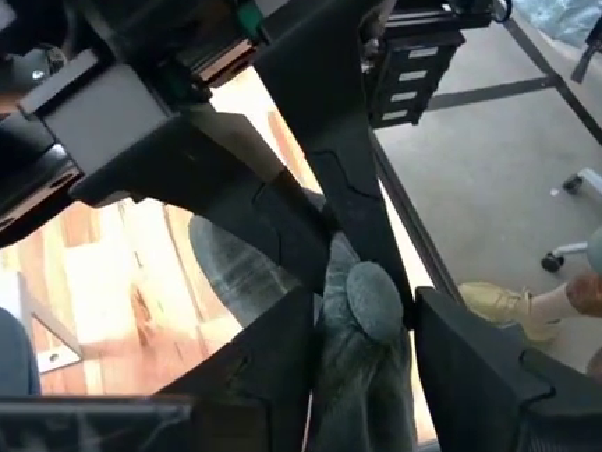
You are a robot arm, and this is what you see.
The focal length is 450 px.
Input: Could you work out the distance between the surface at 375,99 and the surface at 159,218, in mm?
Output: It's about 415 millimetres.
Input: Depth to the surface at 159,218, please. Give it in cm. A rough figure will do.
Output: I'd say 44 centimetres.
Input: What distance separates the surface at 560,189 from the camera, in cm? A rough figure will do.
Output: The depth is 170 centimetres.
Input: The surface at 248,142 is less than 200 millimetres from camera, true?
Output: Yes.
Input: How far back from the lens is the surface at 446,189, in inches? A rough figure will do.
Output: Estimated at 64 inches.
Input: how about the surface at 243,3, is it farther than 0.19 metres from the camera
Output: No.
